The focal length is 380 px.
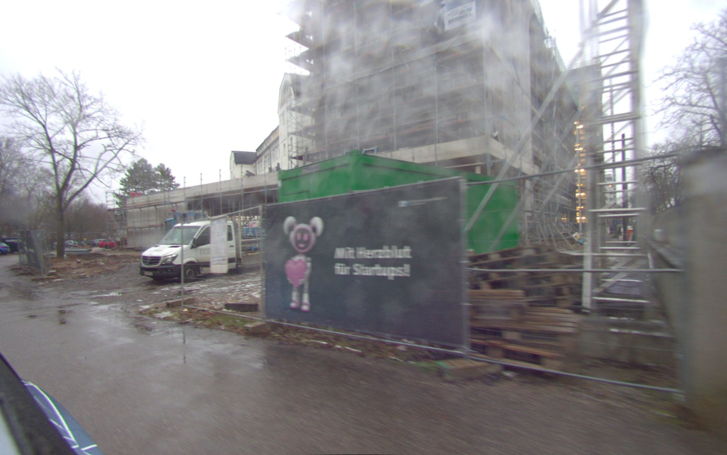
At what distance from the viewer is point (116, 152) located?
22.7 metres

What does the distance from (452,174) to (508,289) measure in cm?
283

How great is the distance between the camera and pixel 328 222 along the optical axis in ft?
17.0

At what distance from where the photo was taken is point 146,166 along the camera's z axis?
79.4 meters

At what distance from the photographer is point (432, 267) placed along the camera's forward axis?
4.11 meters

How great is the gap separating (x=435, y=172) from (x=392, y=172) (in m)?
1.28

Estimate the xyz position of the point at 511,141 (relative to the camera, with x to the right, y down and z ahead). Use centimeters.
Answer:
(1112, -592, 2732)

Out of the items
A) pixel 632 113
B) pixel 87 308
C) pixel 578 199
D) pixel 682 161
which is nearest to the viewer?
pixel 632 113

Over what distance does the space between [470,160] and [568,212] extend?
161 ft

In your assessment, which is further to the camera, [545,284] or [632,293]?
[632,293]

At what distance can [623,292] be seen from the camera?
20.3ft

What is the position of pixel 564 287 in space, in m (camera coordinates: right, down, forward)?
(2.85, 0.83, 5.21)

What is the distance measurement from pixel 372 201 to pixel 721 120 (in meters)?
24.1

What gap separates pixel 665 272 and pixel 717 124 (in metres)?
19.7

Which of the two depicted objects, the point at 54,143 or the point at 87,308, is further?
the point at 54,143

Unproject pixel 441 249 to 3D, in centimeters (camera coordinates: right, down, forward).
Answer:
(91, 25, 408)

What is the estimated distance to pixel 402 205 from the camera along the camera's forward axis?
445 cm

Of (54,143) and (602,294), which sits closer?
(602,294)

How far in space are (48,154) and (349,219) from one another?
26.9m

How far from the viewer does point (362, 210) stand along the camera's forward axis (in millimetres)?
4825

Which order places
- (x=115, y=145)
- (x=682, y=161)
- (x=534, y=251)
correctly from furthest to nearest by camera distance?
1. (x=682, y=161)
2. (x=115, y=145)
3. (x=534, y=251)

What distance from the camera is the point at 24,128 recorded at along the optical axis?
22.7 metres

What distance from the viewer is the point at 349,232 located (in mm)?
4948
